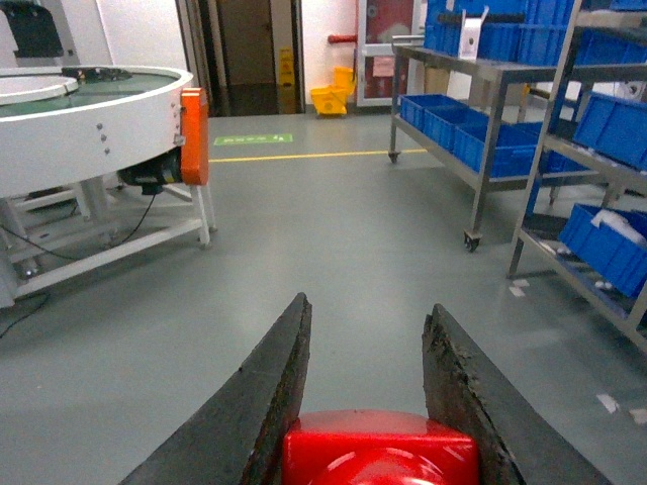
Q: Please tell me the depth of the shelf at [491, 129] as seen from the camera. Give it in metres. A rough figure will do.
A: ~1.79 metres
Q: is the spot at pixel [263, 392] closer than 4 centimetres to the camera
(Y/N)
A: N
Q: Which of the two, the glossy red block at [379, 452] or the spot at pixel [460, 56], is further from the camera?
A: The spot at pixel [460, 56]
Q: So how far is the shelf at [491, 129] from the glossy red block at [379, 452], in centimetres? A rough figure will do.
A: ~195 centimetres
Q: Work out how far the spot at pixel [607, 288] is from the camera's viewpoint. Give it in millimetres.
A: ~1420 millimetres
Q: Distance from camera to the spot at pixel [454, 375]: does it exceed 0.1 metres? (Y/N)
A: N
